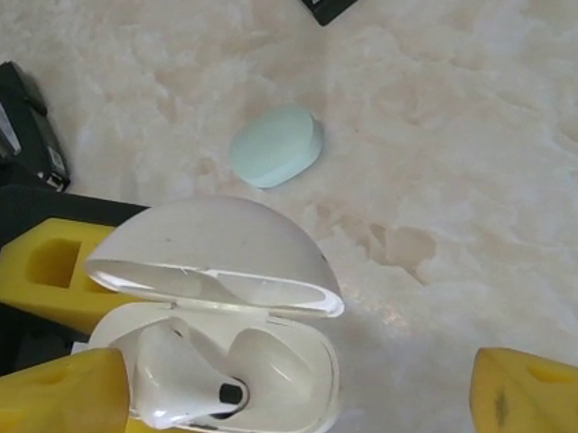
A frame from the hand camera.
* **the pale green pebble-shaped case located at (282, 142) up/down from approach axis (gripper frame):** 0.056m down
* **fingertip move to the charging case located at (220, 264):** 0.013m left; 0.019m up; 0.006m forward
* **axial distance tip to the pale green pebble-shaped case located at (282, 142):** 0.236m
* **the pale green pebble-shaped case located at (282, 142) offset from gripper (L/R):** 0.008m left
